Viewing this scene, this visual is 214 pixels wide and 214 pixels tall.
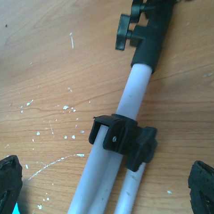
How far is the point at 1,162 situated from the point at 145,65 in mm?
134

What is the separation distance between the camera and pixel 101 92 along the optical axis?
210 mm

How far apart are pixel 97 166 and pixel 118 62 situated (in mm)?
129

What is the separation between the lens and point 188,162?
0.477 feet

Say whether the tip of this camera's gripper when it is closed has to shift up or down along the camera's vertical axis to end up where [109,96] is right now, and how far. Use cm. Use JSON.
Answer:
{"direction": "up", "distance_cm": 4.5}

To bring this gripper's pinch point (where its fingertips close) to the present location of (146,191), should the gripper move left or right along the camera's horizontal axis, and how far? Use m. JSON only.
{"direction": "right", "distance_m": 0.035}

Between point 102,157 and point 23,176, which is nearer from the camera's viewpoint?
point 102,157

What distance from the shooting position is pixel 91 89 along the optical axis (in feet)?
0.722

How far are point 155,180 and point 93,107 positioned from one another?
4.05 inches

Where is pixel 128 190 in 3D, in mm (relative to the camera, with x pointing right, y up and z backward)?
(18, -71, -149)

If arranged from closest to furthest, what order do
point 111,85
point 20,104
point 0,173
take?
point 0,173 < point 111,85 < point 20,104

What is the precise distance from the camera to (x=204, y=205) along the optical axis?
0.082 metres

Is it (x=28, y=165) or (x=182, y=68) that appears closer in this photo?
(x=182, y=68)

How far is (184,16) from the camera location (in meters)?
0.187

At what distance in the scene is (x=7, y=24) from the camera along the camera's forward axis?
1.328 feet

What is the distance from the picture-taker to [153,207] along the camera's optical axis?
0.484ft

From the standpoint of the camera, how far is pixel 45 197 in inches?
8.02

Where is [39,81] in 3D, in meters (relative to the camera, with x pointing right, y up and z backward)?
(-0.109, 0.040, -0.277)

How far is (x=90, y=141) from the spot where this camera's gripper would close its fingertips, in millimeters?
48

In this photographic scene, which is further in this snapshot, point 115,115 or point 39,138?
point 39,138

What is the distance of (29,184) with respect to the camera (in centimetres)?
22.2

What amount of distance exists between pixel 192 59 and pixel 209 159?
3.69 inches

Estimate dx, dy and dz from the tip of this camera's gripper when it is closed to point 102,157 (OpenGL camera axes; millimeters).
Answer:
(-3, -6, -38)

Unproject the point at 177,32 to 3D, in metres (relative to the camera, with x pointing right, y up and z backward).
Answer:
(0.075, 0.080, -0.186)

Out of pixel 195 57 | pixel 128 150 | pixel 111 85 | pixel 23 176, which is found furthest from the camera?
pixel 23 176

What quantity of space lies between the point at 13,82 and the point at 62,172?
0.204 metres

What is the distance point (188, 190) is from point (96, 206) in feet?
0.245
